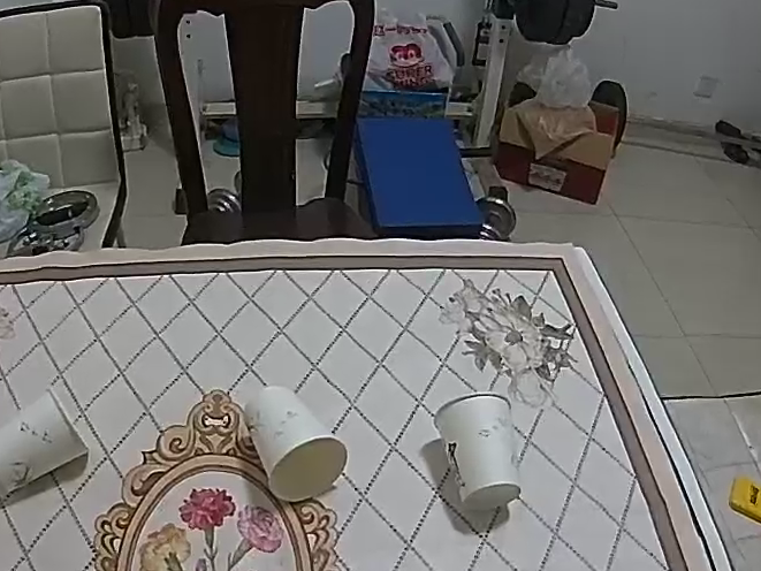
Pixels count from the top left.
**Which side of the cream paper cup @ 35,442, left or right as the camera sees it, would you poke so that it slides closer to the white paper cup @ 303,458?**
Left.

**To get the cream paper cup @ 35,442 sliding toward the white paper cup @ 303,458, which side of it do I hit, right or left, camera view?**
Left.

